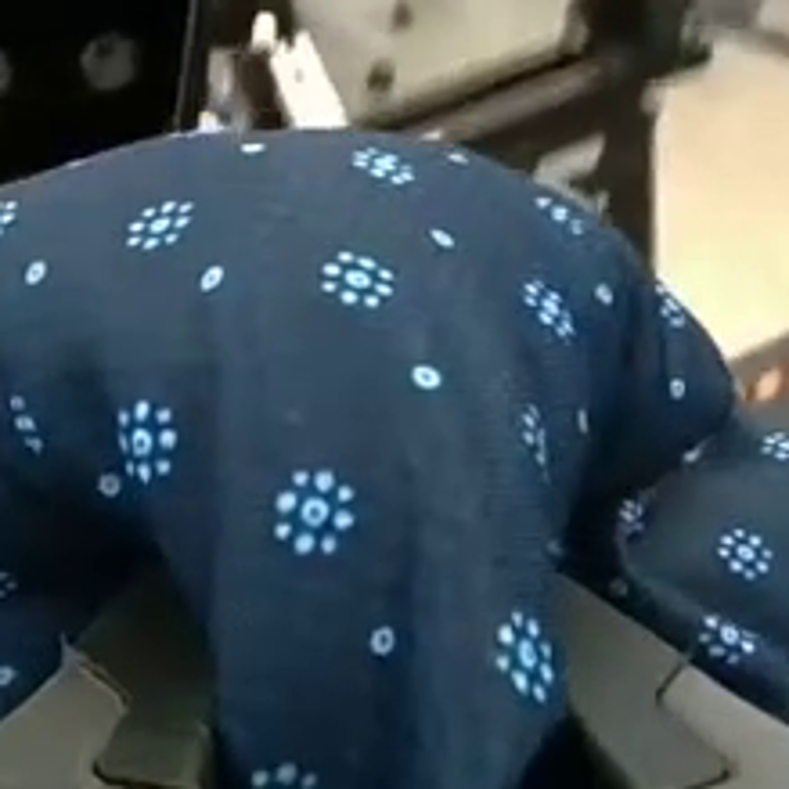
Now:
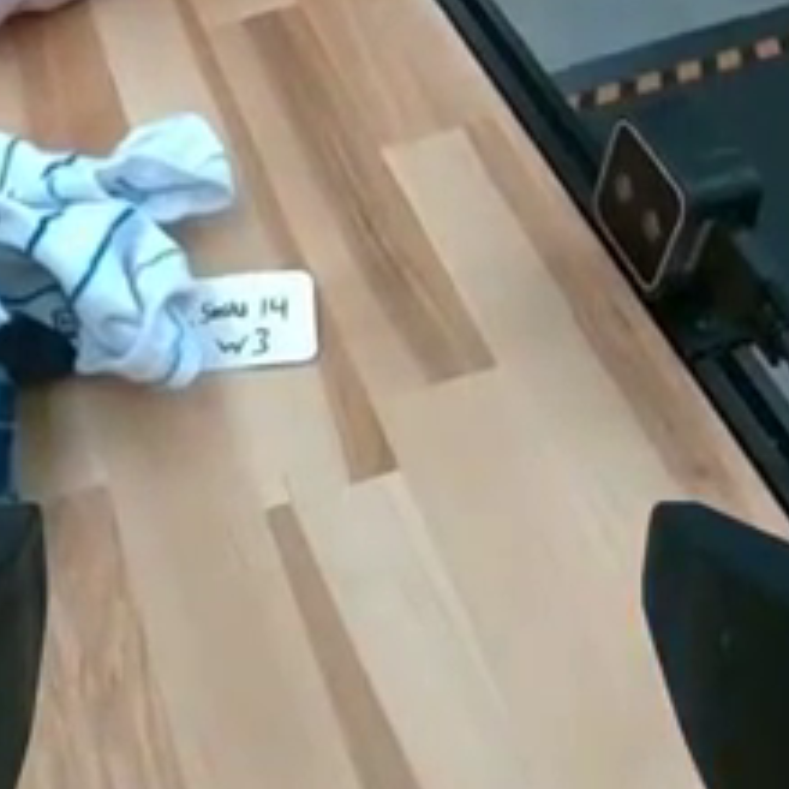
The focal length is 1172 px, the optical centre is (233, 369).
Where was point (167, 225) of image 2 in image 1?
hidden
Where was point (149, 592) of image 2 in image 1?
out of view
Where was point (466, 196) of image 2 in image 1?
hidden
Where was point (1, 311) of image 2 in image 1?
out of view
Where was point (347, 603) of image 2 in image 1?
out of view
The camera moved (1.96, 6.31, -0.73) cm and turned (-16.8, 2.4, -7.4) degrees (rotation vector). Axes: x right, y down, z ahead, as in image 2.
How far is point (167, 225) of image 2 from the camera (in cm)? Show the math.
Match in image 1: hidden, so can't triangulate
Depth ≈ 43.8 cm
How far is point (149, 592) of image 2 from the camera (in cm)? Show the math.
Match in image 1: out of view, so can't triangulate
Depth ≈ 34.5 cm
